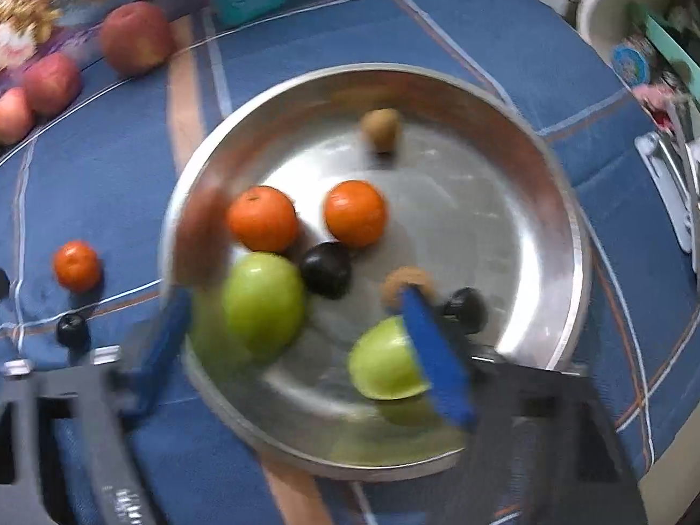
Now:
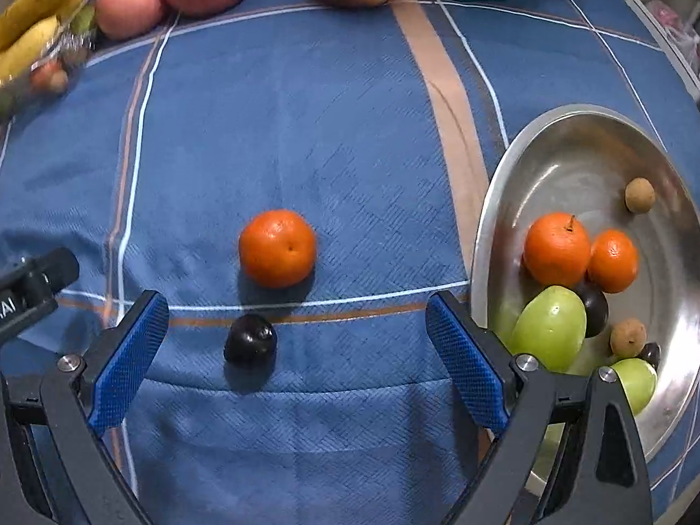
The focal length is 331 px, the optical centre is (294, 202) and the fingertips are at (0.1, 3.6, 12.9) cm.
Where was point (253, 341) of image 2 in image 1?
[68, 328]
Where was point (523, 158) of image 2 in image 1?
[221, 152]
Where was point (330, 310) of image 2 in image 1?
[113, 303]
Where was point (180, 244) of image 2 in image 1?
[45, 279]
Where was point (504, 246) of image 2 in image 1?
[226, 230]
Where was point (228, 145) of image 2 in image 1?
[63, 206]
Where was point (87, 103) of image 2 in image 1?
out of view
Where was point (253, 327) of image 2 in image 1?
[69, 319]
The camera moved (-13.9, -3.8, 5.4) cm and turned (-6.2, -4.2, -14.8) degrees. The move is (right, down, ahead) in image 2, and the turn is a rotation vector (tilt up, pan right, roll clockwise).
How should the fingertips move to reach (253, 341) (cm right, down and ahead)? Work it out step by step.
Match in image 1: (68, 328)
Lens distortion: too large to triangulate
Depth by eye ≈ 13.7 cm
Right of the camera ≈ -1.9 cm
Down from the camera ≈ 6.2 cm
From the fingertips = (right, down, depth) - fingertips = (-1.9, 6.2, 13.7) - (0.1, 3.6, 12.9) = (-2.0, 2.6, 0.8) cm
Is that point where the fingertips would close? no
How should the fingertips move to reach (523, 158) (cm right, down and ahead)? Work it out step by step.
Match in image 1: (221, 152)
Lens distortion: too large to triangulate
Depth by eye ≈ 14.0 cm
Right of the camera ≈ 11.8 cm
Down from the camera ≈ -2.3 cm
From the fingertips = (right, down, depth) - fingertips = (11.8, -2.3, 14.0) - (0.1, 3.6, 12.9) = (11.7, -5.9, 1.1) cm
Is that point where the fingertips would close? no
